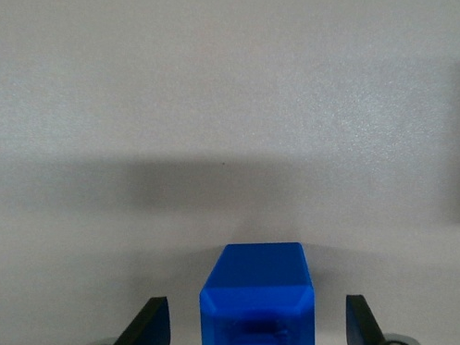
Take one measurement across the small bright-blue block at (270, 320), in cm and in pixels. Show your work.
Actual size ≈ 4.5 cm
Opposite edges: (201, 322), (314, 319)
Apparent size = √((314 − 201)² + (322 − 319)²) = 113 px
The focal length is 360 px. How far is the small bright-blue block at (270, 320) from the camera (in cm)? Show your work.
Distance from the camera = focal length × actual size / apparent size = 360 × 4.5 / 113 = 14.3 cm
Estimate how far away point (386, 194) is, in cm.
20.7
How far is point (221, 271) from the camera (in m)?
0.162
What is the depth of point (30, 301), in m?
0.208
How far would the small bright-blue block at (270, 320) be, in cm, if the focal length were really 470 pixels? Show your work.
Distance from the camera = focal length × actual size / apparent size = 470 × 4.5 / 113 = 18.7 cm
